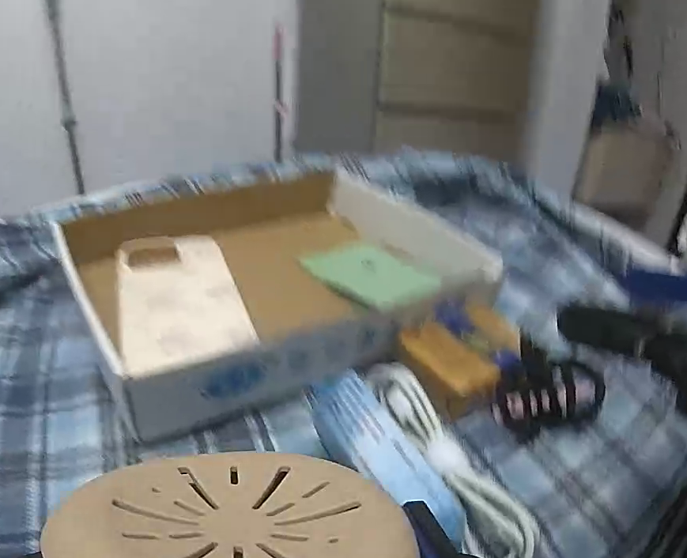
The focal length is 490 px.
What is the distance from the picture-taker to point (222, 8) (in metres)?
1.257

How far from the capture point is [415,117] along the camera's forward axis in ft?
3.867

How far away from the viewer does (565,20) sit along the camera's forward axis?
1.350 meters

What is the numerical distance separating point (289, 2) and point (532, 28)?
71.8 centimetres

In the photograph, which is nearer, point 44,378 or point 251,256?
point 44,378

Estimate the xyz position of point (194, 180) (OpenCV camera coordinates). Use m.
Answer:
(-0.149, -0.106, 0.483)

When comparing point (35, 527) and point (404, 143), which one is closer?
point (35, 527)

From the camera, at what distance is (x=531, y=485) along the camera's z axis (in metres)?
0.205

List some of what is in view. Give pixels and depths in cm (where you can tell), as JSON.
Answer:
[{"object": "white cable", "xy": [456, 479]}, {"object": "box", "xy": [251, 384], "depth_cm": 20.8}]

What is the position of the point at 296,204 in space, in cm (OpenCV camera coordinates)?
(-3.9, -6.4, 41.1)

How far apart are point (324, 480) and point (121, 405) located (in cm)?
11.4

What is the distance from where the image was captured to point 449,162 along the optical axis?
48.5cm

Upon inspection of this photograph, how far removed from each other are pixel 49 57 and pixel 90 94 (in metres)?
0.171

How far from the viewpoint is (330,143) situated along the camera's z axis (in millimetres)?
1393

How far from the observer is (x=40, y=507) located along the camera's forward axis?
0.154 metres

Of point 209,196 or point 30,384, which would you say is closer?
point 30,384

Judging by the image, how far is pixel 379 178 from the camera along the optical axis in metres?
0.484

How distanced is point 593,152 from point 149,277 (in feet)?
6.229
